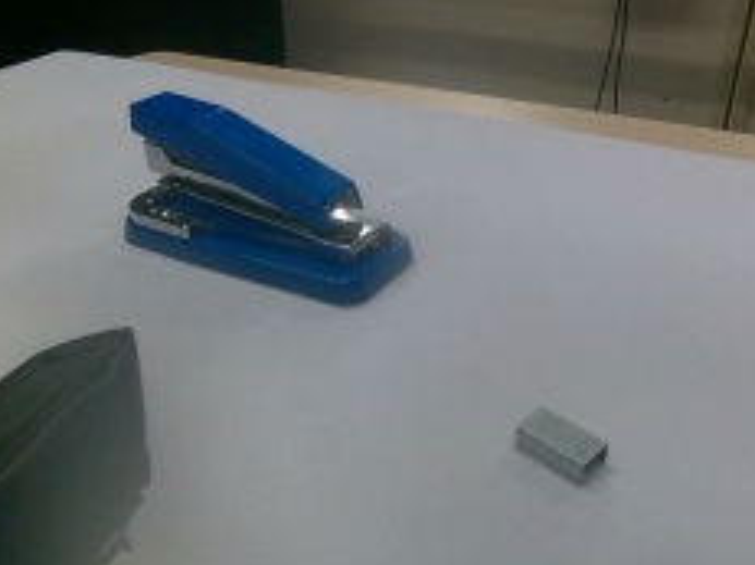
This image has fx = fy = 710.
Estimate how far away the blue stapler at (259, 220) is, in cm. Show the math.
True span ≈ 5.7 cm
Edges: (244, 274), (282, 142)
Span in pixels = √((282 − 244)² + (274 − 142)²) = 137 px
Depth = focal length × true span / span in pixels = 710 × 5.7 / 137 = 29.5 cm
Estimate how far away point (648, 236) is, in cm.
31.6
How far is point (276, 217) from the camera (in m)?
0.294
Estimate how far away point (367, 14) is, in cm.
160.5
